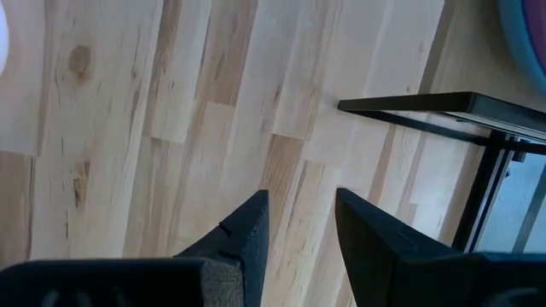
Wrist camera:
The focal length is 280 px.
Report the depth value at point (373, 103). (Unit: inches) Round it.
9 inches

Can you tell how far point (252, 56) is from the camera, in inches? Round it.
11 inches

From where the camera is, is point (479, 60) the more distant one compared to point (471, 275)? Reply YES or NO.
YES

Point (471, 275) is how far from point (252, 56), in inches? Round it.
11 inches

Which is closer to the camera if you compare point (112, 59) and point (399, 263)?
point (399, 263)

